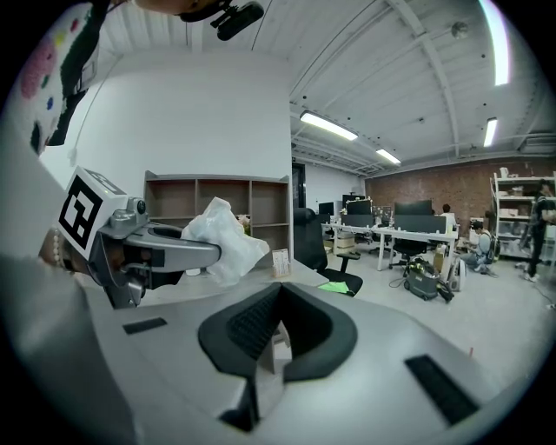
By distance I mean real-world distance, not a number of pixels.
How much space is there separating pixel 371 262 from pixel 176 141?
3.544 m

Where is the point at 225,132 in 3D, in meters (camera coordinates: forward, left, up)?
(0.795, 0.404, 0.623)

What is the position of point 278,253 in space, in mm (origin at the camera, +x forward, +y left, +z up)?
(705, 18, -188)

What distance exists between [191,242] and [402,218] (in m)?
2.520

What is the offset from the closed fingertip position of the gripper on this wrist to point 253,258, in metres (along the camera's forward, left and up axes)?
(0.070, 0.033, -0.002)

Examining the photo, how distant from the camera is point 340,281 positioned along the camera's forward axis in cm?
105.9

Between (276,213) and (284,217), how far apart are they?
0.077 meters

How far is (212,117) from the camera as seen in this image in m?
0.747

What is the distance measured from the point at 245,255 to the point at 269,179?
0.794m

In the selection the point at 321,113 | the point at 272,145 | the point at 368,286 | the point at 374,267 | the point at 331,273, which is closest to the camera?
the point at 272,145

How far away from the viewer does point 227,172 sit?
82.2 cm

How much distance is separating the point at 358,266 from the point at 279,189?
2.421 meters

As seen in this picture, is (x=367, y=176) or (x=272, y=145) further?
(x=367, y=176)

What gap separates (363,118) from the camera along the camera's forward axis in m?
1.945

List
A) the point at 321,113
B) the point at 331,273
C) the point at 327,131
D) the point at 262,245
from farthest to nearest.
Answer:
the point at 327,131, the point at 321,113, the point at 331,273, the point at 262,245

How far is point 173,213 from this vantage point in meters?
0.683

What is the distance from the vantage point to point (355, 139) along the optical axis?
8.208 feet

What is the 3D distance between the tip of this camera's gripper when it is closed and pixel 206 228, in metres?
0.102

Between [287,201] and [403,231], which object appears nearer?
[287,201]

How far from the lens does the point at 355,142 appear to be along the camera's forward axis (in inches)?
115.15

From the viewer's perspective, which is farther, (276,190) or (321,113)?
(321,113)

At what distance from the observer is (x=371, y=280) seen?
1.763 meters

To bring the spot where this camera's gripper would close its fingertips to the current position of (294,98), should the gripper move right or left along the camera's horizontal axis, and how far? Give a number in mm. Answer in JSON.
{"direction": "right", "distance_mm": 217}

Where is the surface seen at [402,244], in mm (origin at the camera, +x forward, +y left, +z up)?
(1844, -2187, -460)

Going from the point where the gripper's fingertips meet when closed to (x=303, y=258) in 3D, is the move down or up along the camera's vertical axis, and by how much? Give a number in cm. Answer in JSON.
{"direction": "down", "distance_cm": 35.1}

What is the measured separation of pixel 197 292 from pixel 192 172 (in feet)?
2.348

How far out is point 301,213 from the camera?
141.9 centimetres
